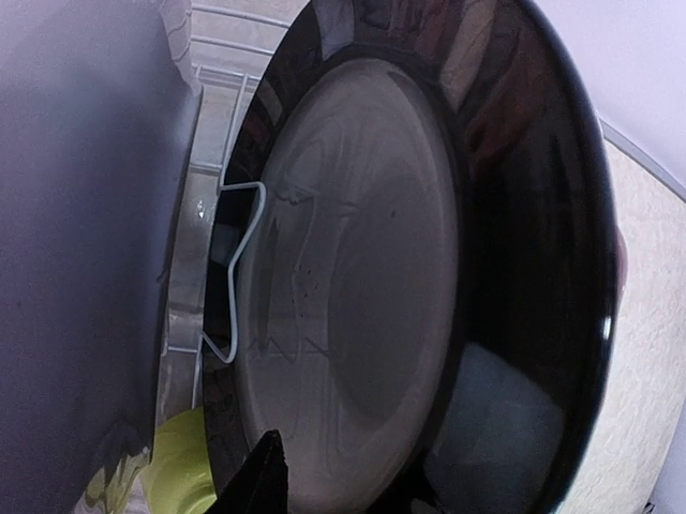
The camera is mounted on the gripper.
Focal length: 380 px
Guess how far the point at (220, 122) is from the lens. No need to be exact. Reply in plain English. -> Close to 9 inches.
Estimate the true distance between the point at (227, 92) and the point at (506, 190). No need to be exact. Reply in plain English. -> Close to 9 inches.
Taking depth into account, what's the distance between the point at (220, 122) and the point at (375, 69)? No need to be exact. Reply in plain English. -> Close to 6 inches.
